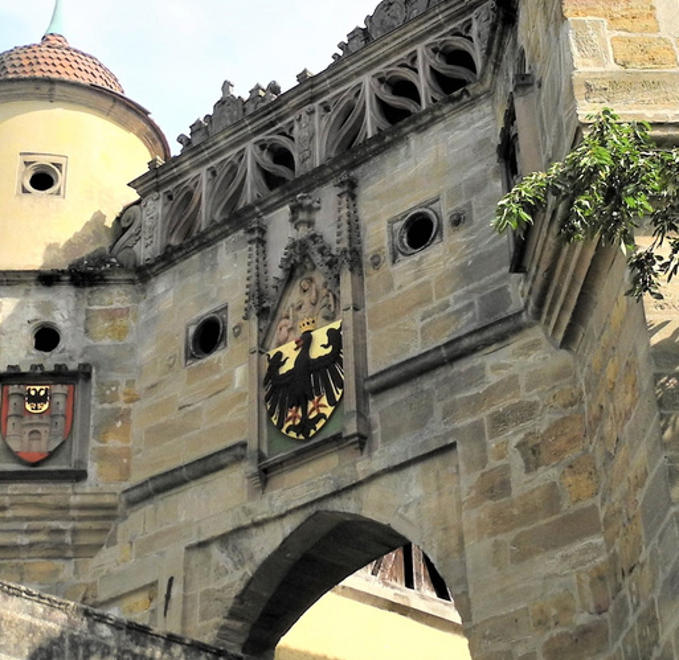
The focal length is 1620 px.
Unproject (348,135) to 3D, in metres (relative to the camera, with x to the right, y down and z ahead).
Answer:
(0.07, -1.45, 12.02)

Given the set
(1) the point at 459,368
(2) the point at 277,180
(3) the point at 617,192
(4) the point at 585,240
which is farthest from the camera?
(2) the point at 277,180

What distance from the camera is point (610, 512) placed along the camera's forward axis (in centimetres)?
858

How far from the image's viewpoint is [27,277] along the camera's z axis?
1269 cm

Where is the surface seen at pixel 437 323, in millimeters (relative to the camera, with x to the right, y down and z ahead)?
(626, -45, 10401)

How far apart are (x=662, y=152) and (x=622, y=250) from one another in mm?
1055

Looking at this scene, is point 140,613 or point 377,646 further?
point 377,646

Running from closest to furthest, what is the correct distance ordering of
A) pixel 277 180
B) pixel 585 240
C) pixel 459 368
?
pixel 585 240 < pixel 459 368 < pixel 277 180

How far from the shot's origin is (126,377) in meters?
12.4

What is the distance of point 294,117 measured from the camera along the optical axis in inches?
491

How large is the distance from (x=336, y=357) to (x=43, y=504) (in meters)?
2.57

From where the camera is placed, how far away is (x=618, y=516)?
8.38 metres

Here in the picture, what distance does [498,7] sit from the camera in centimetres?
1033

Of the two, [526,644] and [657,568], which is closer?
[657,568]

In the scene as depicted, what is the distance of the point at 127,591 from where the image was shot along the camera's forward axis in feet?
37.8

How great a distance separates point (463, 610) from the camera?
9489 millimetres

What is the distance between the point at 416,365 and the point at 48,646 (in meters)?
4.24

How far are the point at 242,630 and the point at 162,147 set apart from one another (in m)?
5.21

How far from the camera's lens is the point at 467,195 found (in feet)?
35.2

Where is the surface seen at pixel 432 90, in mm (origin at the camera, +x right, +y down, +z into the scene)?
(662, -1710, 11509)

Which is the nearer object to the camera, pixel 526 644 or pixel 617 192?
pixel 617 192

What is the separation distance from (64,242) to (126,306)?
95cm

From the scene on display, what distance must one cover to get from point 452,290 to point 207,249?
2.60 metres
